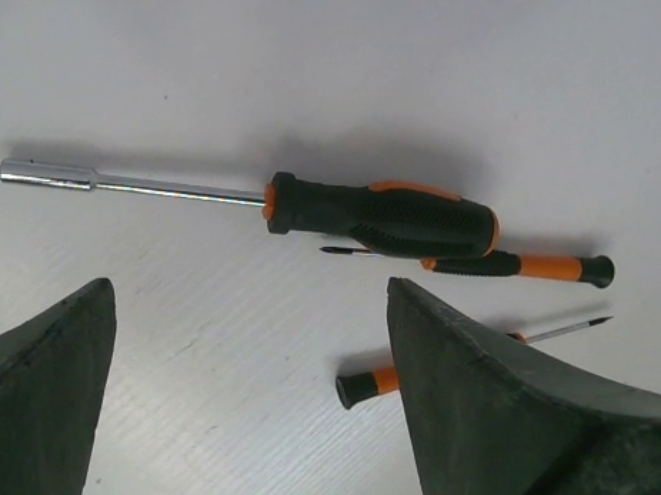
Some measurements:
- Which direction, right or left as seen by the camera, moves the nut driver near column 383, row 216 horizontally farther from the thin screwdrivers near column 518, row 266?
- left
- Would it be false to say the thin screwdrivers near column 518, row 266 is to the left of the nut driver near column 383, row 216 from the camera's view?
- yes
